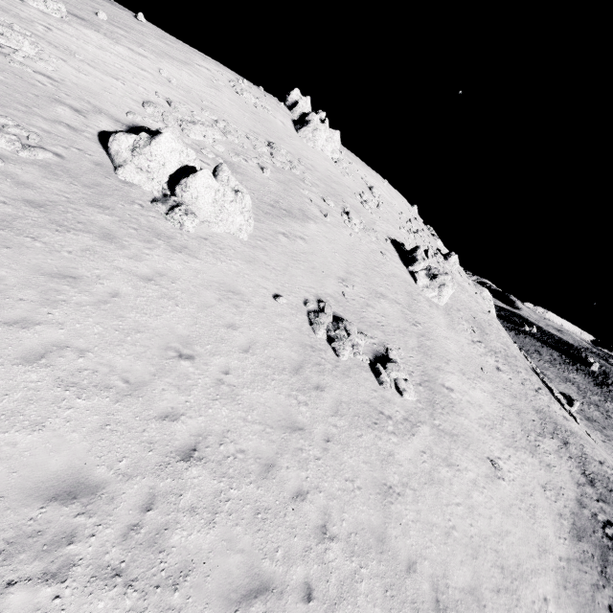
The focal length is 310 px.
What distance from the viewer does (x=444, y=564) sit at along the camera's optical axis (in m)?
9.96

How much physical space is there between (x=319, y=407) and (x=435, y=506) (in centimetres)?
579

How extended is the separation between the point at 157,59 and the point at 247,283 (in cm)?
2480

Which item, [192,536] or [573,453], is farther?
[573,453]

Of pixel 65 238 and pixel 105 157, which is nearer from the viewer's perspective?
pixel 65 238

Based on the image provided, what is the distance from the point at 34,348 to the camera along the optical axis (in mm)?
7184

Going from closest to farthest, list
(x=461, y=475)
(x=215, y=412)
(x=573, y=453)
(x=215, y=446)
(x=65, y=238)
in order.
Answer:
(x=215, y=446), (x=215, y=412), (x=65, y=238), (x=461, y=475), (x=573, y=453)

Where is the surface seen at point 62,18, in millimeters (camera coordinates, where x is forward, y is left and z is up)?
(21188, 16851, 19896)

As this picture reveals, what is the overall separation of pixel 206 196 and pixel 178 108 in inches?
483

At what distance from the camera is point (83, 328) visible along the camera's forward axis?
8172 mm

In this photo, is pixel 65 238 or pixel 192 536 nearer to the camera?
pixel 192 536

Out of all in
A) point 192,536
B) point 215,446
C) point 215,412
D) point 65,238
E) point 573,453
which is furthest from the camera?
point 573,453

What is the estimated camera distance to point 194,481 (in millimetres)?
7215

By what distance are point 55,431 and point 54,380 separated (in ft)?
3.94

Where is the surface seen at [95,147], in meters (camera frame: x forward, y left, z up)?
(14.06, 9.69, 7.32)

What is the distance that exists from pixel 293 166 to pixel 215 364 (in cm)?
2345

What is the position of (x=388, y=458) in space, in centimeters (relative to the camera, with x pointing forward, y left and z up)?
(1178, -315, -584)

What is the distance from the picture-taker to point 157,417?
7.75 meters

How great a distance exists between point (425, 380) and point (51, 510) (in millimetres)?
17366

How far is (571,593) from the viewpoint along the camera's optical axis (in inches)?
499

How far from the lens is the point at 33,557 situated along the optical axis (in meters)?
5.03

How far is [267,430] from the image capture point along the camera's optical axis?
9.38 m

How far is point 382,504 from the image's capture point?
10070 millimetres
